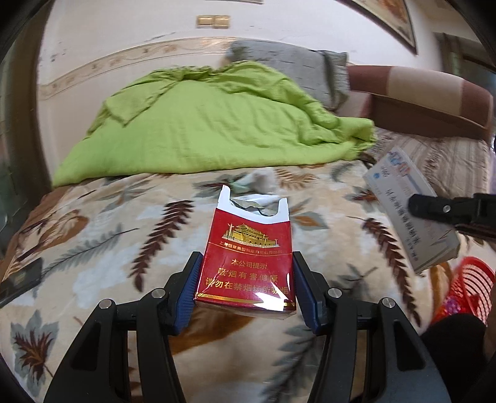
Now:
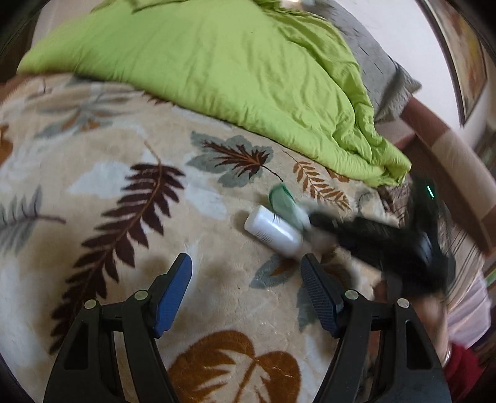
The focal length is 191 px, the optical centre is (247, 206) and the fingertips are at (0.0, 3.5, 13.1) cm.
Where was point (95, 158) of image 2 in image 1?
[145, 205]
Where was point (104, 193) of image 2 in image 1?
[154, 216]
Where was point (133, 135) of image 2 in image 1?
[160, 193]
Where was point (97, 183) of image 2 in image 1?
[149, 213]
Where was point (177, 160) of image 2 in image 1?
[188, 197]
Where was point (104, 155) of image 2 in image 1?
[149, 203]
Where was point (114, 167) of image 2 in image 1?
[156, 207]
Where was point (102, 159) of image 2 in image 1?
[149, 205]
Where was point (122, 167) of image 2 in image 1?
[160, 206]
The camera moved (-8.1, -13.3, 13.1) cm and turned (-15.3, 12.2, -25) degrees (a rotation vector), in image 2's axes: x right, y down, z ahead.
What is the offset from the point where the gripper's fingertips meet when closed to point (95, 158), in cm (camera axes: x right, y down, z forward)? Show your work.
Same point in image 1: (145, 205)
Lens distortion: significant, but it mostly cancels in the depth
Without the rotation = (145, 205) rotated by (15.3, -12.2, 25) degrees = (101, 85)
Disparity in y = 85 − 158 = -73 px
Pixels from centre = 85 − 206 = -121 px
Depth = (focal length × move down − pixels from centre × move ahead) ÷ disparity = (191 × (-13.3) − (-121) × 13.1) ÷ (-73) = (-2540.3 − (-1585.1)) ÷ (-73) = -955.2 ÷ (-73) = 13.1 cm
Right of the camera ≈ -14.0 cm
Down from the camera ≈ -4.4 cm
Offset = (right, down, depth) − fingertips = (-14.0, -4.4, 13.1) − (0.0, 3.5, 13.1) = (-14.0, -7.9, 0.0) cm
Would the fingertips close on that exact spot? no
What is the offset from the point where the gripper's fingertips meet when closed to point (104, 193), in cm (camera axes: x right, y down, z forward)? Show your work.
Same point in image 1: (154, 216)
Lens distortion: significant, but it mostly cancels in the depth
Without the rotation = (154, 216) rotated by (15.3, -12.2, 25) degrees = (109, 104)
Disparity in y = 104 − 193 = -89 px
Pixels from centre = 104 − 206 = -102 px
Depth = (focal length × move down − pixels from centre × move ahead) ÷ disparity = (191 × (-13.3) − (-102) × 13.1) ÷ (-89) = (-2540.3 − (-1336.2)) ÷ (-89) = -1204.1 ÷ (-89) = 13.5 cm
Right of the camera ≈ -12.8 cm
Down from the camera ≈ -1.2 cm
Offset = (right, down, depth) − fingertips = (-12.8, -1.2, 13.5) − (0.0, 3.5, 13.1) = (-12.8, -4.7, 0.4) cm
Would the fingertips close on that exact spot? no
